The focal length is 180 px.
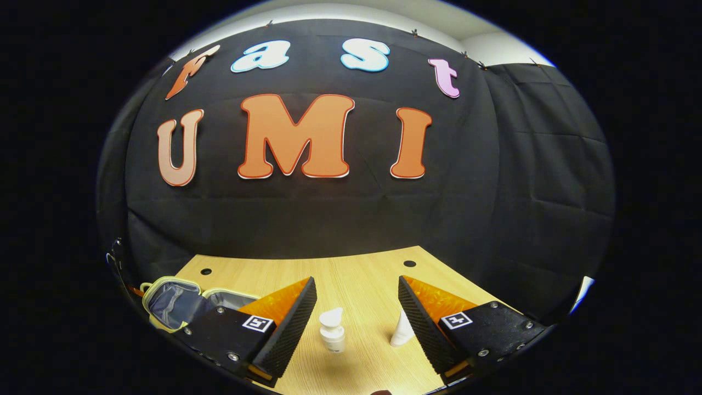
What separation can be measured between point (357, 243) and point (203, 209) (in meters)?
0.614

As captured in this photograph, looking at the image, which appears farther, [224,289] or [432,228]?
[432,228]

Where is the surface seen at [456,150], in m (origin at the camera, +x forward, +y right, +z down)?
(0.652, 0.458, -0.258)

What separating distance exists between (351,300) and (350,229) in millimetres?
297

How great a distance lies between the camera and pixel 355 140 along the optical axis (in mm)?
532

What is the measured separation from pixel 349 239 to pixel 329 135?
43.0cm

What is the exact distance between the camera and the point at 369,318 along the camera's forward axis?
37.6 cm

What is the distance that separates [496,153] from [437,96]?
0.519 metres

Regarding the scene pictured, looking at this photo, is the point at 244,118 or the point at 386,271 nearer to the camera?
the point at 244,118

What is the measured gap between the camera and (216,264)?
51.5 cm

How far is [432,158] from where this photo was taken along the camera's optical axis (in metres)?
0.634

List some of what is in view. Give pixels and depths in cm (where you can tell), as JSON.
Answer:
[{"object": "pump bottle", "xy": [332, 328]}, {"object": "white tube", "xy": [403, 328], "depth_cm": 24.4}]

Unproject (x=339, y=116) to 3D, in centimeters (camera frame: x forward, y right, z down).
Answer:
(48.9, -3.8, -30.3)

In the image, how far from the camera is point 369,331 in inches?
12.89

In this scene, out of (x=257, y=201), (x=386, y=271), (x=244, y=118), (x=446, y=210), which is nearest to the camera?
(x=244, y=118)

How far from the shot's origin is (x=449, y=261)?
81.0 cm

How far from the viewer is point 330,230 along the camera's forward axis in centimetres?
63.3

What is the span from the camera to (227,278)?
458 mm
